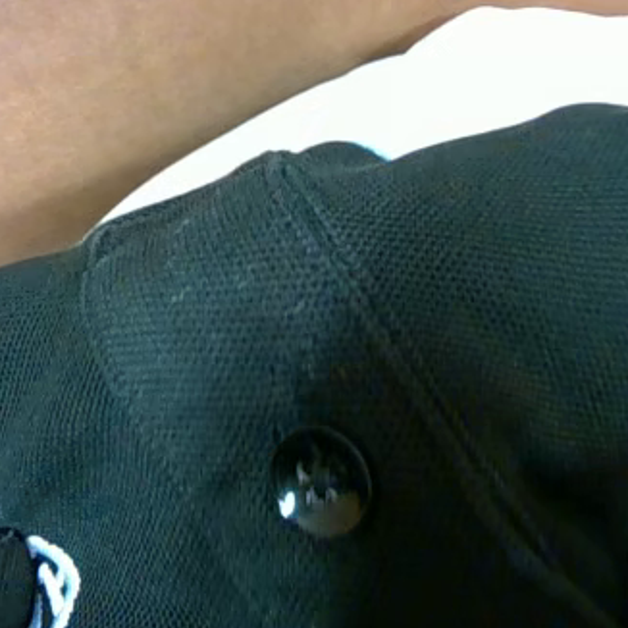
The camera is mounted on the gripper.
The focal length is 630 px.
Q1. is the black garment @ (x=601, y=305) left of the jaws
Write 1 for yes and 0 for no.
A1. 0

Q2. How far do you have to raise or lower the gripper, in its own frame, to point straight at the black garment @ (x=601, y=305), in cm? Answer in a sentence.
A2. The gripper should go 3.8 cm up.

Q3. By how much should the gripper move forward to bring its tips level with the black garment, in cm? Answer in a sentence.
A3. That'd be 1.2 cm.

